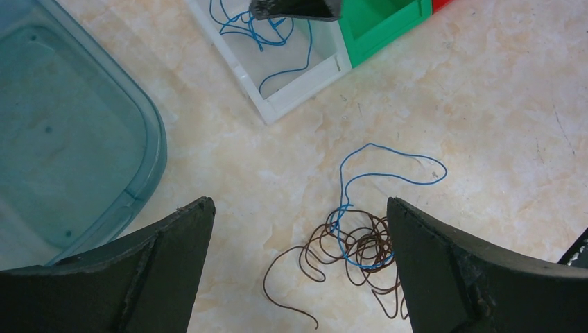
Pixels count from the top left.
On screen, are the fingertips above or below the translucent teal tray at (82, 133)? below
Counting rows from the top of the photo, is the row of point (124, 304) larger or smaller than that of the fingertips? larger
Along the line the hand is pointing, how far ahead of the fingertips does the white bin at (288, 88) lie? about 20.1 cm
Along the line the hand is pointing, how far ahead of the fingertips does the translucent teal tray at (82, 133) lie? about 19.2 cm
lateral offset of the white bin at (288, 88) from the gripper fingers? left: 1.2 cm
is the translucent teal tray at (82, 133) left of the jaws yes
